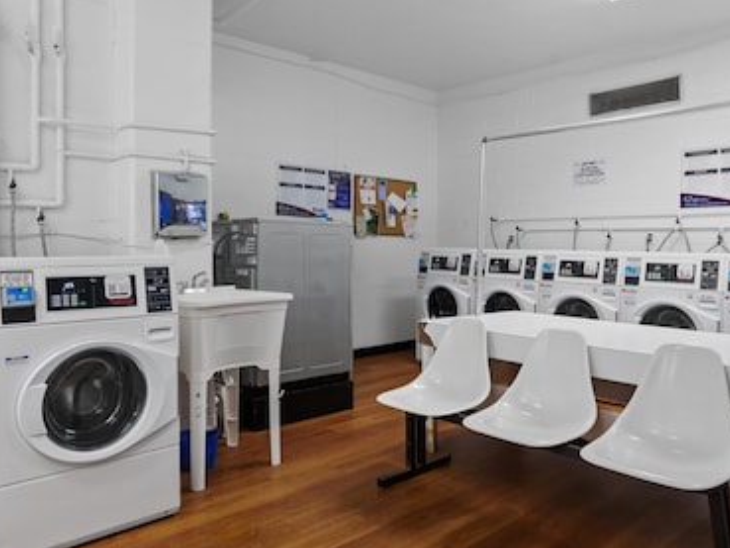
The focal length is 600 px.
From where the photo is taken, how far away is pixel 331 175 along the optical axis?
5.54 m

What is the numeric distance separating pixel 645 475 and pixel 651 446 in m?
0.28

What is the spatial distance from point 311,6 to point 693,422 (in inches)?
138

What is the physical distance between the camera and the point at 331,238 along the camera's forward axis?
165 inches

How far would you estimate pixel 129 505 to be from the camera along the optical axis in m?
2.44

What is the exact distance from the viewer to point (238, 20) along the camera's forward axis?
4413mm

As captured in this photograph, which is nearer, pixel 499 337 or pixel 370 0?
pixel 499 337

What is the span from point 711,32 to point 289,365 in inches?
157

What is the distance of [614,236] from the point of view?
16.6ft

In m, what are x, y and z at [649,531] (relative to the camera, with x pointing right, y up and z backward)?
(1.12, -1.00, -2.37)

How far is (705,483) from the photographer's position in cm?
181

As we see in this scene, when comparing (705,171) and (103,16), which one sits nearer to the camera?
(103,16)

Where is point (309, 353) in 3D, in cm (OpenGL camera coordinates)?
(-36, -52, -405)

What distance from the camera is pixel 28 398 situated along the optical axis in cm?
216

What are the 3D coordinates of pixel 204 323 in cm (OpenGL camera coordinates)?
(-72, -22, -278)

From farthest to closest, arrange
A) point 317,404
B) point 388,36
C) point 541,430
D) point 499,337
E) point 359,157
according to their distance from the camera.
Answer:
point 359,157
point 388,36
point 317,404
point 499,337
point 541,430

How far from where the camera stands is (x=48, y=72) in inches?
119

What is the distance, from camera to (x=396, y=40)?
4811mm

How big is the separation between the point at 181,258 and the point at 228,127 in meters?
1.90

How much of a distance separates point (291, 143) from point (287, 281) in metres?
1.73

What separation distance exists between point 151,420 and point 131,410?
0.10 metres

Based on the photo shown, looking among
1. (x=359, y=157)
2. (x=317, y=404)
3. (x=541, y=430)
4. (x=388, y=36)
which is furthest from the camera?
(x=359, y=157)
